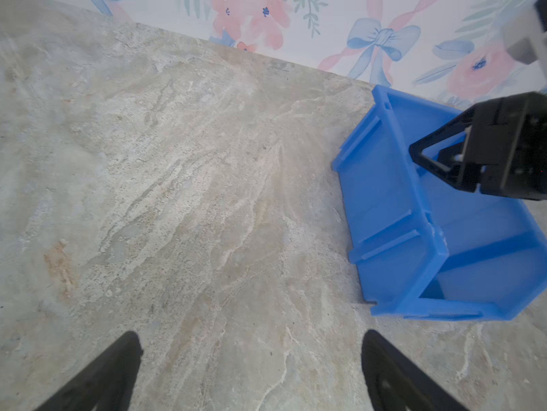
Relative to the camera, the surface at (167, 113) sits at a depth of 302 millimetres.
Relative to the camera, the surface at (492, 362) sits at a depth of 303 millimetres.
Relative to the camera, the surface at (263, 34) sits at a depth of 425 millimetres.
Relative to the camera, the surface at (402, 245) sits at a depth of 225 millimetres.
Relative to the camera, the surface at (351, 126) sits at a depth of 423 millimetres.
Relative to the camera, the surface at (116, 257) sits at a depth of 205 millimetres.
